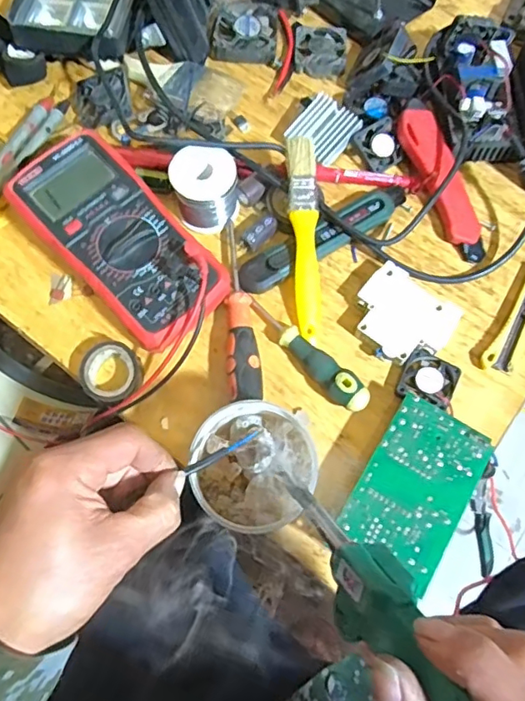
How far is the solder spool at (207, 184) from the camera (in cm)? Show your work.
Opposite edges: (203, 146), (203, 234)
Physical size ≈ 7.3 cm
Apparent size = 234 - 146 = 88 px
Focal length ≈ 530 px
Distance from the camera = focal length · physical size / apparent size = 530 · 7.3 / 88 = 44.0 cm
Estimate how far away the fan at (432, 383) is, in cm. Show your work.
Opposite edges: (401, 369), (457, 385)
Physical size ≈ 4.5 cm
Apparent size = √((457 - 401)² + (385 - 369)²) = 58 px
Distance from the camera = focal length · physical size / apparent size = 530 · 4.5 / 58 = 41.1 cm
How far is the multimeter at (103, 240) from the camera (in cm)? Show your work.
Opposite edges: (52, 146), (208, 313)
Physical size ≈ 18.3 cm
Apparent size = √((208 - 52)² + (313 - 146)²) = 229 px
Distance from the camera = focal length · physical size / apparent size = 530 · 18.3 / 229 = 42.4 cm
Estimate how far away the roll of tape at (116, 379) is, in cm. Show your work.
Opposite edges: (78, 373), (143, 373)
Physical size ≈ 5.0 cm
Apparent size = 143 - 78 = 65 px
Distance from the camera = focal length · physical size / apparent size = 530 · 5.0 / 65 = 40.8 cm
